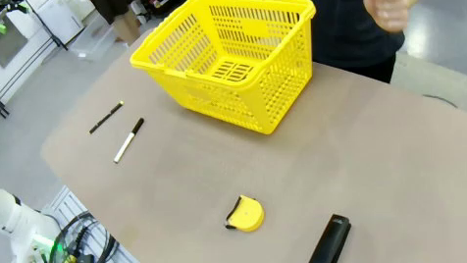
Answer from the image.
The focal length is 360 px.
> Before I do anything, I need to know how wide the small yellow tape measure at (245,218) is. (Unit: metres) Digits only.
0.058
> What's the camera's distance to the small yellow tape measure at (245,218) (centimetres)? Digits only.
62.3
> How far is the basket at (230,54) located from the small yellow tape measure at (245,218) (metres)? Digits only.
0.486
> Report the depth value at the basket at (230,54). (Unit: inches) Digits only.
34.9
